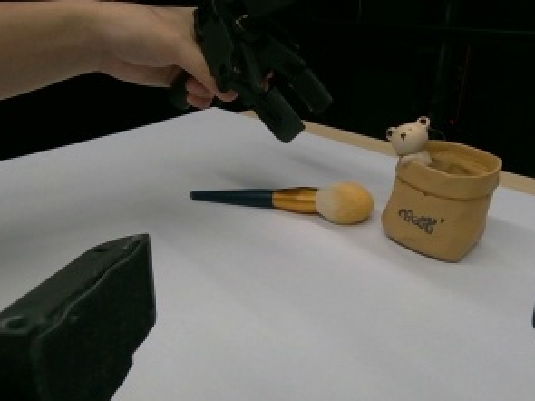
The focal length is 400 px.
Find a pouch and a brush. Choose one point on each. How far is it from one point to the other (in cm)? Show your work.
Pouch: pixel (441, 211), depth: about 29.7 cm
Brush: pixel (283, 196), depth: about 38.6 cm
Gap in the image plane: about 12.4 cm
Depth gap = 38.6 - 29.7 = 8.9 cm
Distance = sqrt(gap in the image plane^2 + depth gap^2) = sqrt(12.4^2 + 8.9^2) = 15.3 cm
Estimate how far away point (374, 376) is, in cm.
22.6
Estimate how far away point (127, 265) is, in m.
0.076
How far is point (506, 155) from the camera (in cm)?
153.1
